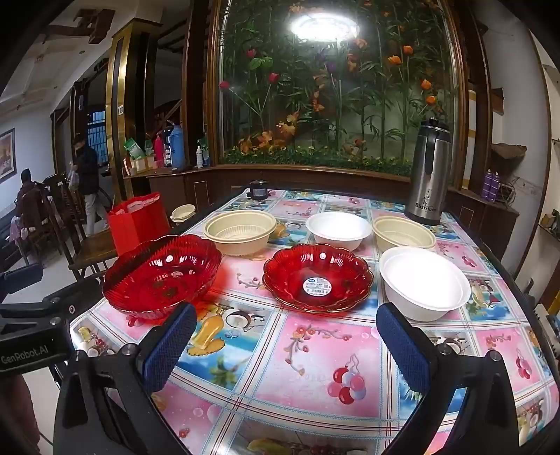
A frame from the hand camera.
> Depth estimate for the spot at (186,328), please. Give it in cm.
Roughly 9 centimeters from the viewpoint.
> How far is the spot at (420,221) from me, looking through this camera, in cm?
Estimated at 54 centimeters.
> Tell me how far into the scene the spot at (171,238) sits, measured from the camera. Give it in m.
0.38 meters or so.
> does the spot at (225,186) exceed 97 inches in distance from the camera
No
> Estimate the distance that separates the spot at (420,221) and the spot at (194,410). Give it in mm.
About 662 millimeters.
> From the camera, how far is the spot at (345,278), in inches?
13 inches, roughly.
